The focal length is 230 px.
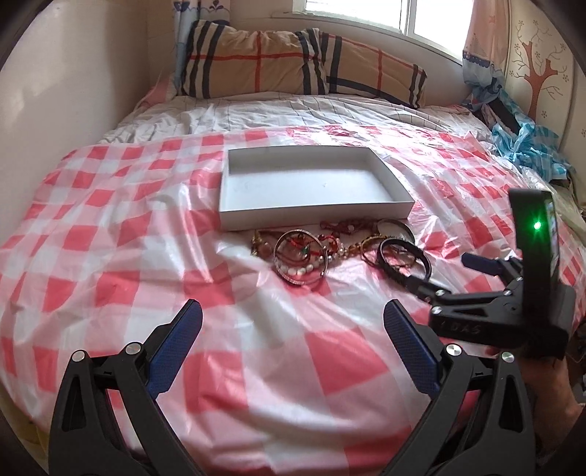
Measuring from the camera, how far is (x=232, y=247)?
26.4cm

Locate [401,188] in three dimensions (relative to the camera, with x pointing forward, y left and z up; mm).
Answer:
(343, -185, 85)

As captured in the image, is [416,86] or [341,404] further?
[416,86]

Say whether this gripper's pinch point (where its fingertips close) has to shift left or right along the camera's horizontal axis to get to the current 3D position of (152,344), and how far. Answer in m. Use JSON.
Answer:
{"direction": "left", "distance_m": 0.054}

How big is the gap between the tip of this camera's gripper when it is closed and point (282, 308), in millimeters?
70

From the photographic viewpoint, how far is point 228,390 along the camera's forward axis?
140mm

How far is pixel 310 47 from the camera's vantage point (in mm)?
715

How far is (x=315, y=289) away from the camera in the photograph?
238 millimetres

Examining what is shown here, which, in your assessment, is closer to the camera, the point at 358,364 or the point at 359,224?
the point at 358,364

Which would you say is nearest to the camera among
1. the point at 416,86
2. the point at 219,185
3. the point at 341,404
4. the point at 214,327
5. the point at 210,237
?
the point at 341,404

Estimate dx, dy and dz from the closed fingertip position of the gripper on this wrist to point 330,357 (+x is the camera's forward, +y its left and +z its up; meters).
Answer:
(0.029, -0.031, -0.058)

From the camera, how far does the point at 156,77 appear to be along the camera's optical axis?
0.800m

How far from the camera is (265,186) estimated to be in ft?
1.204

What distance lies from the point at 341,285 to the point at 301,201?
155 mm

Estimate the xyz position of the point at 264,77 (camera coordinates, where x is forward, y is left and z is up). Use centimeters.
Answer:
(74.3, 10.8, 65.2)

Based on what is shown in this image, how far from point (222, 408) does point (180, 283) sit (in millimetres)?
143

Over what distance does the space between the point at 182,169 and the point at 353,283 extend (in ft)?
1.187

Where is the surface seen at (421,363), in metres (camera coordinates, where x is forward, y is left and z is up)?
(0.066, -0.050, -0.048)

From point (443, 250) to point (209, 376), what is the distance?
333 mm

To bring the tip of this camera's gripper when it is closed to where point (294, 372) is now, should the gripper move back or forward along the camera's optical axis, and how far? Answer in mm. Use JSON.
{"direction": "forward", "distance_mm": 23}

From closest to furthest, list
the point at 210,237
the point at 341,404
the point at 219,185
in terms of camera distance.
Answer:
the point at 341,404
the point at 210,237
the point at 219,185

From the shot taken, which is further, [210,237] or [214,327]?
[210,237]

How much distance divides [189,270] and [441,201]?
41.4 centimetres

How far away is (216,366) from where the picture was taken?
155mm

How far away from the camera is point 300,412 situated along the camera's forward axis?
0.128 metres

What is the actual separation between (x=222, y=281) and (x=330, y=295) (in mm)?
116

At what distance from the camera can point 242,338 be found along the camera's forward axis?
18.1cm
